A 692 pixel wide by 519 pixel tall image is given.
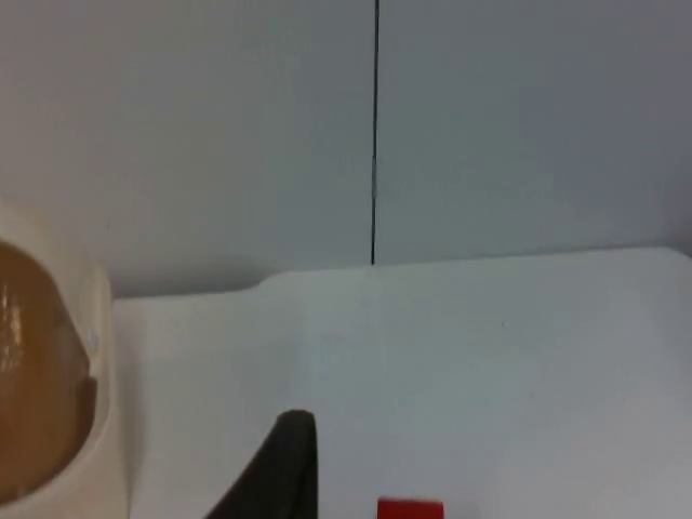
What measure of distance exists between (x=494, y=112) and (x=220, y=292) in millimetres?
366

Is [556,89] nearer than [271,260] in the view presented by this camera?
Yes

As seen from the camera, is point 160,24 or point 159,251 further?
point 159,251

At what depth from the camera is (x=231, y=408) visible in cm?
61.7

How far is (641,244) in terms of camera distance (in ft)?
2.591

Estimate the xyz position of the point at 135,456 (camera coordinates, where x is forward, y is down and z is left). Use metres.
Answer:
(0.579, 0.156, 0.182)

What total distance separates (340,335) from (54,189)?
1.046 ft

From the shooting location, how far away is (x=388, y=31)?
0.570 m

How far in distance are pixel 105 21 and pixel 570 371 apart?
52.4cm

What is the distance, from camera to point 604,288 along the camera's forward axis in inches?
29.05

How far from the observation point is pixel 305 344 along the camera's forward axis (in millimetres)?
677

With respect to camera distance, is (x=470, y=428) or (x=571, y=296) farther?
(x=571, y=296)

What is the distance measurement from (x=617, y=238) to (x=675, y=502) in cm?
33.6

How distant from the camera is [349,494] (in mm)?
547

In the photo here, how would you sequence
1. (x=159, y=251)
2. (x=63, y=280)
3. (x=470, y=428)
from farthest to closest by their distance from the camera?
1. (x=159, y=251)
2. (x=470, y=428)
3. (x=63, y=280)

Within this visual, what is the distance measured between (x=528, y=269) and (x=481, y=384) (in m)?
0.188

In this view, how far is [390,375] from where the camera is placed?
0.644 meters

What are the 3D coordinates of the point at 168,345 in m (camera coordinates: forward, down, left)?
(0.680, 0.069, 0.182)

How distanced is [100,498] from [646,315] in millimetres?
557

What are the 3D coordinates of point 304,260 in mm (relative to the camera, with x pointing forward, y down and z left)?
(755, -21, 47)

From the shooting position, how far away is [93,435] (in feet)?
1.437

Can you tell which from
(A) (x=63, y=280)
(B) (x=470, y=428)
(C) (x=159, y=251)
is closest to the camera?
(A) (x=63, y=280)

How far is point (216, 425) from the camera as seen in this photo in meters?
0.603
